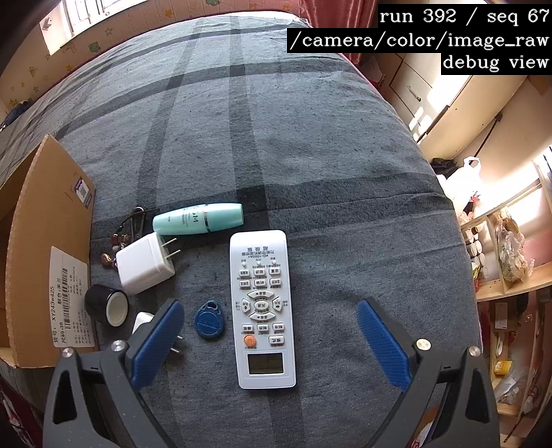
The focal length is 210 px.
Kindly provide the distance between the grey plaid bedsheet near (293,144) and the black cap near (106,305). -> 25.5 cm
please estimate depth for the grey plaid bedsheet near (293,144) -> 22.9 cm
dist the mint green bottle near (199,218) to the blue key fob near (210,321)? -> 8.9 cm
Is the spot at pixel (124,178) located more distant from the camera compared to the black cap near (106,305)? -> Yes
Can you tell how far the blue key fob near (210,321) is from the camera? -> 16.4 cm
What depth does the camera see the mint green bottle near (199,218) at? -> 17.7 cm
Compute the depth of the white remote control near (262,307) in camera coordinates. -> 15.9 cm
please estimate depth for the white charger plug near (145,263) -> 16.0 cm
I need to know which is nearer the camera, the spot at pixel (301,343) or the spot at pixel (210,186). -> The spot at pixel (301,343)
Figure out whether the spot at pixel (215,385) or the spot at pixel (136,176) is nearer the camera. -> The spot at pixel (215,385)
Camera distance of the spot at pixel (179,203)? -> 20.1 cm
